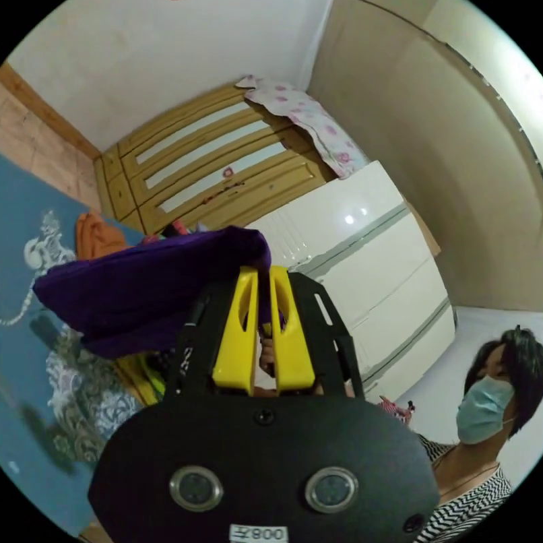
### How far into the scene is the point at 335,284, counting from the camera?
Roughly 1.901 m from the viewpoint.

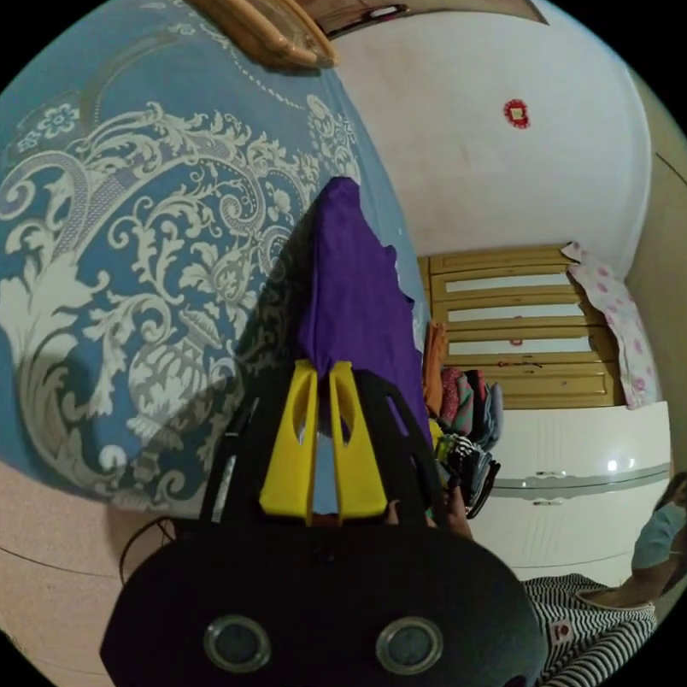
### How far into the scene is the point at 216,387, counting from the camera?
Roughly 0.242 m from the viewpoint.

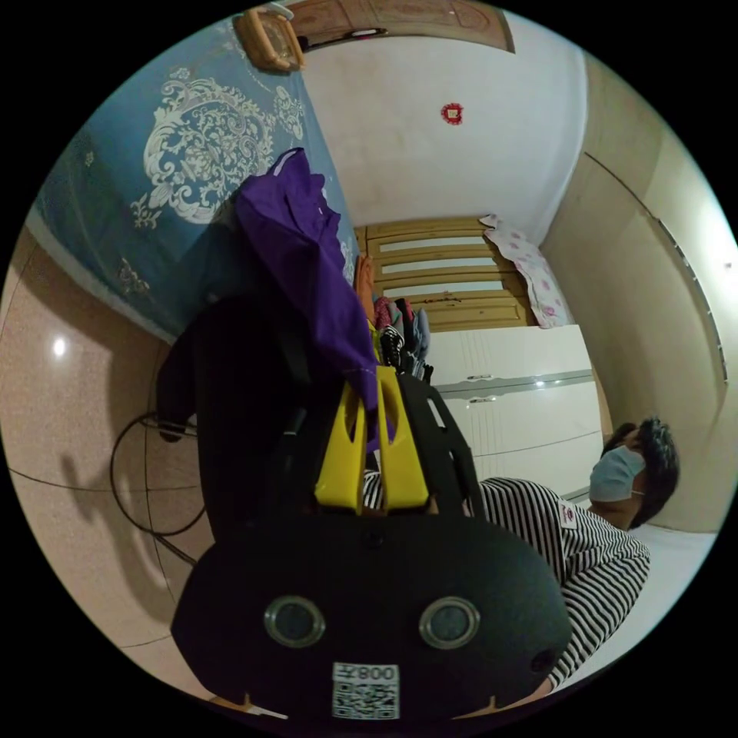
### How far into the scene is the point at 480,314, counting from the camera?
Roughly 2.510 m from the viewpoint.

